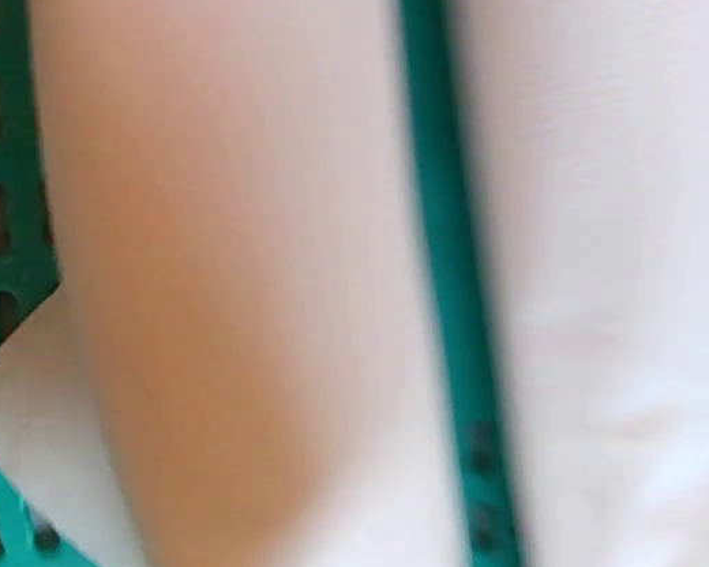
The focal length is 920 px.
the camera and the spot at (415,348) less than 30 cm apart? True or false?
True.

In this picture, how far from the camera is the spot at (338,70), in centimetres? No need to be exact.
Around 10 cm.

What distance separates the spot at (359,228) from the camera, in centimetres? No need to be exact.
I'd say 10 cm.

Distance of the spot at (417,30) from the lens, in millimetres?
Approximately 133 mm.

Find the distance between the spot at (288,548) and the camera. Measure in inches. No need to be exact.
Its depth is about 4 in.

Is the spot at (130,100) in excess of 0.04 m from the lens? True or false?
True.

